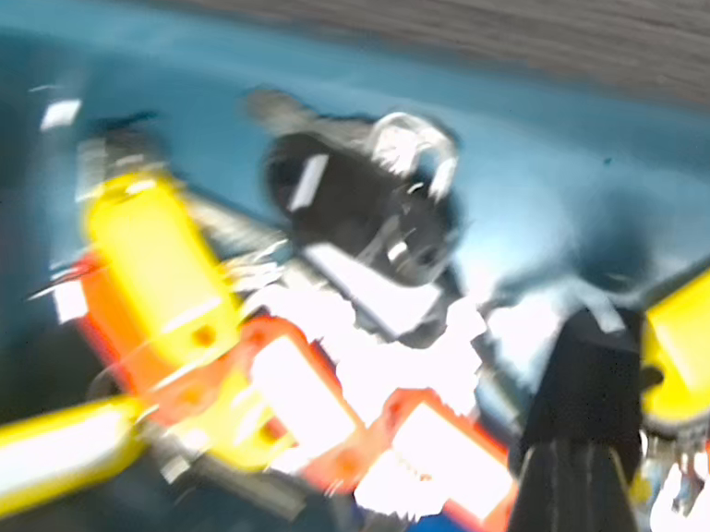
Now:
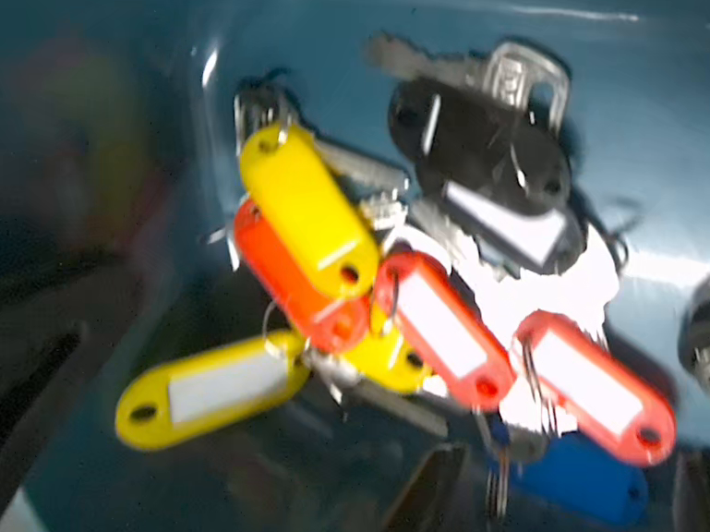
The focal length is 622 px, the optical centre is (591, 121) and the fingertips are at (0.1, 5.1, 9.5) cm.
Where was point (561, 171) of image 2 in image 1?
[439, 244]
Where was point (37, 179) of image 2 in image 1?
out of view
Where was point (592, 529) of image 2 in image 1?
out of view
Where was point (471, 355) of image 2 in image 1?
[330, 431]
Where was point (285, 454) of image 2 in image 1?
out of view
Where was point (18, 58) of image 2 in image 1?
out of view
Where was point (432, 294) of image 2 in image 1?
[294, 362]
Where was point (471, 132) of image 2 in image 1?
[351, 196]
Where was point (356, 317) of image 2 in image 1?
[207, 384]
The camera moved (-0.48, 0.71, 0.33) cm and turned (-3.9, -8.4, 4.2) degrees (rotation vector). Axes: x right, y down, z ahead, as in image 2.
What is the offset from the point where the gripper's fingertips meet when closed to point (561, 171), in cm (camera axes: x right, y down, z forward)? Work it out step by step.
In image 1: (439, 244)
Lens distortion: small, but non-square pixels can throw off triangulation
Depth ≈ 14.2 cm
Right of the camera = (x - centre x) * depth / focal length = (561 - 591) * 14.2 / 622 = -0.7 cm
Down from the camera = (y - centre y) * depth / focal length = (171 - 121) * 14.2 / 622 = 1.1 cm
From the fingertips = (right, down, depth) - fingertips = (-0.7, 1.1, 14.2) - (0.1, 5.1, 9.5) = (-0.8, -4.0, 4.7) cm
Between the fingers? no
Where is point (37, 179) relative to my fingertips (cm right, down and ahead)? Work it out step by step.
In image 1: out of view, so can't triangulate
Depth ≈ 13.4 cm
Right of the camera = (x - centre x) * depth / focal length = (37 - 591) * 13.4 / 622 = -11.9 cm
Down from the camera = (y - centre y) * depth / focal length = (179 - 121) * 13.4 / 622 = 1.2 cm
From the fingertips = (right, down, depth) - fingertips = (-11.9, 1.2, 13.4) - (0.1, 5.1, 9.5) = (-12.0, -3.9, 3.9) cm
Between the fingers? no
